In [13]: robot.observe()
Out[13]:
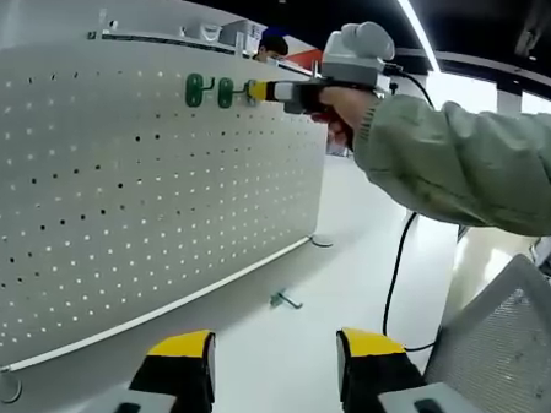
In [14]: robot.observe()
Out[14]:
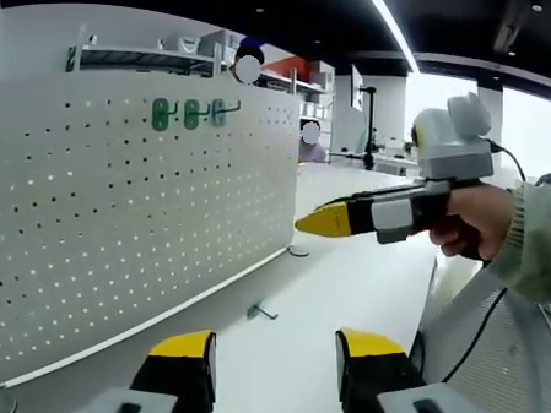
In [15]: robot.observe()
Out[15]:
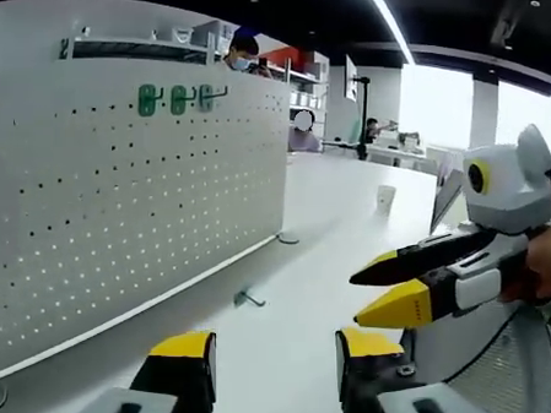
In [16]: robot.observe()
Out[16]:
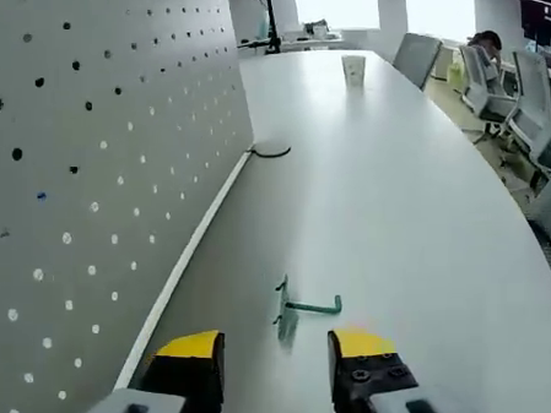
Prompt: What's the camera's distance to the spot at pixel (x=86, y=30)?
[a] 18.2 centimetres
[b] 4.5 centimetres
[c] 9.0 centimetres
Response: [c] 9.0 centimetres

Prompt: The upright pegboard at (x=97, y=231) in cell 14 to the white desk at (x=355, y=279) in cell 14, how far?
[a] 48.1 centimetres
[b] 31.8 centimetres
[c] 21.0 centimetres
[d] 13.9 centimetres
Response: [a] 48.1 centimetres

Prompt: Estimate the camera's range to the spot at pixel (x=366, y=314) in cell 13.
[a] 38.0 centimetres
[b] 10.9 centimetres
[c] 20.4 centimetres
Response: [a] 38.0 centimetres

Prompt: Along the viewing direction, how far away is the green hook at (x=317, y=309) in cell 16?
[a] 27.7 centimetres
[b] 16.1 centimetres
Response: [b] 16.1 centimetres

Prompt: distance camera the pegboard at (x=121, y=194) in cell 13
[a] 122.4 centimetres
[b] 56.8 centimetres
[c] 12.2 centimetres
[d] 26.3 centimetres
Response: [d] 26.3 centimetres

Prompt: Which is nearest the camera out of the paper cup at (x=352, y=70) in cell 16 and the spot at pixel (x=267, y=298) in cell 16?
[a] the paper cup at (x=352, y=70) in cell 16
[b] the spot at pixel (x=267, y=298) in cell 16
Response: [b] the spot at pixel (x=267, y=298) in cell 16

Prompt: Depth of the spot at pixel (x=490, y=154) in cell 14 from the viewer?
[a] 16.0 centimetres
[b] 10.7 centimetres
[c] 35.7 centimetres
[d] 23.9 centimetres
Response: [a] 16.0 centimetres

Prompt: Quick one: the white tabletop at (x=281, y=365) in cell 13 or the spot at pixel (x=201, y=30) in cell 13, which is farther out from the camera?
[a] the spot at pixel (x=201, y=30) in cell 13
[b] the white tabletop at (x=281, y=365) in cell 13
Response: [a] the spot at pixel (x=201, y=30) in cell 13

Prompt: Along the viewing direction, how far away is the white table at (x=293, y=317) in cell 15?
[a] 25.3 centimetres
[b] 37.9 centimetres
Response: [b] 37.9 centimetres

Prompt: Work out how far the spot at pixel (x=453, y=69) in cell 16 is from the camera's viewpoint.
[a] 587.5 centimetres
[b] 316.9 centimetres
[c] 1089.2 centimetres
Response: [b] 316.9 centimetres

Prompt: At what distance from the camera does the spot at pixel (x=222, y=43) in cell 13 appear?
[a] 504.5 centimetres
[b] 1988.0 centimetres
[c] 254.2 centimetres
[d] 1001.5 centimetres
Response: [c] 254.2 centimetres

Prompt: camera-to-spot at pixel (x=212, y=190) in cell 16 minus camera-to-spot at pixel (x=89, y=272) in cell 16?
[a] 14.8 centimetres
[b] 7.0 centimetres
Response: [a] 14.8 centimetres

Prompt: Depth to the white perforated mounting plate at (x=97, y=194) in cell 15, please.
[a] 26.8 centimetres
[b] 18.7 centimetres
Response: [a] 26.8 centimetres

